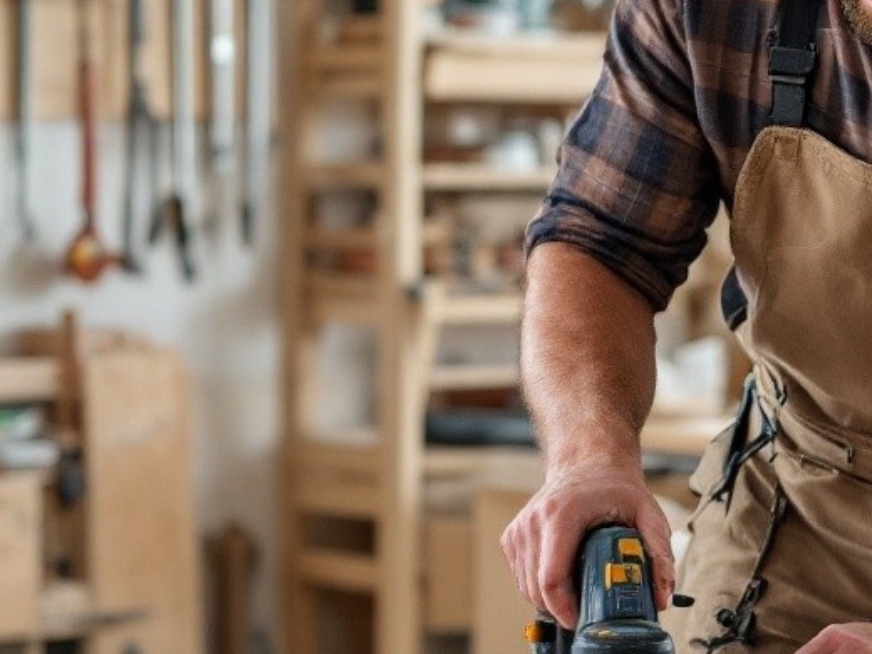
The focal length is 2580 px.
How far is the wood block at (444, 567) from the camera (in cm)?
543.4
